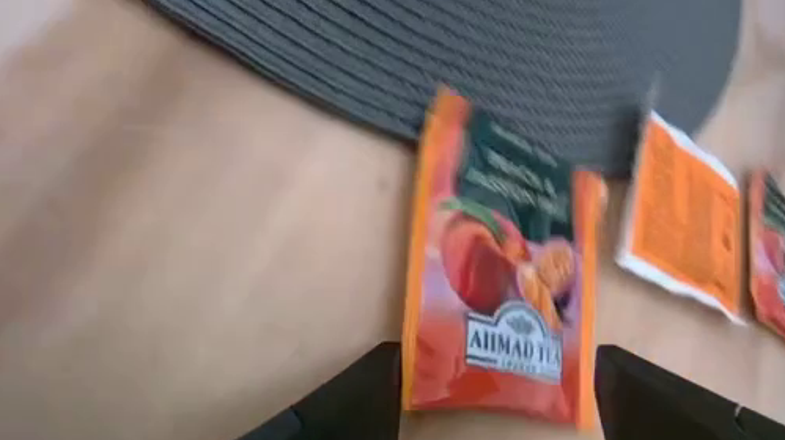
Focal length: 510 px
Estimate the straight-line distance from the gripper tips to the orange tea sachet near (497, 335). Use mm. Reply in plain English.
It measures 11 mm.
